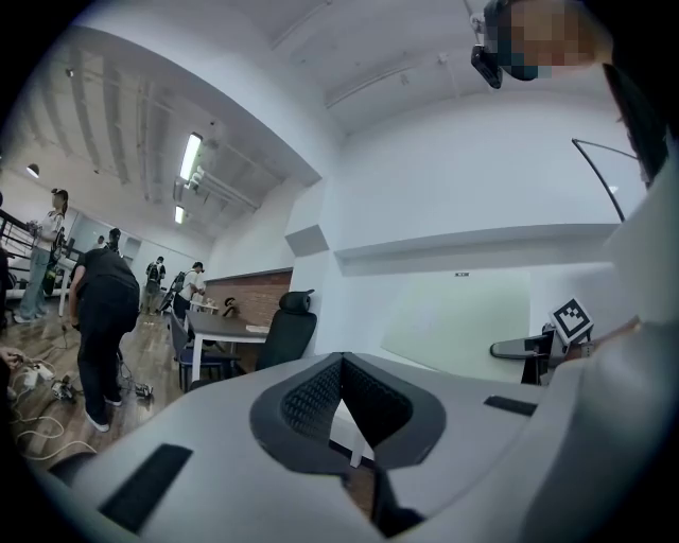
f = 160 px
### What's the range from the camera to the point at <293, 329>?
Approximately 92.9 cm.

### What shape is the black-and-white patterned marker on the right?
Square, tilted like a diamond

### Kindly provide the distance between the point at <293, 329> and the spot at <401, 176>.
Approximately 127.5 cm.

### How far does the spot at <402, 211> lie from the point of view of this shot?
Approximately 93.6 cm.

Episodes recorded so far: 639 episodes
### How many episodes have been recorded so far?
639 episodes

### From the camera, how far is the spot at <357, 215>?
Approximately 115.1 cm.

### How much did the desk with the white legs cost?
The photo can't show what the desk cost.

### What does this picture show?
A wide-angle view of a white-walled room with a wooden floor, several people on the left, a desk and chairs, and a grey and black gripper in the foreground.

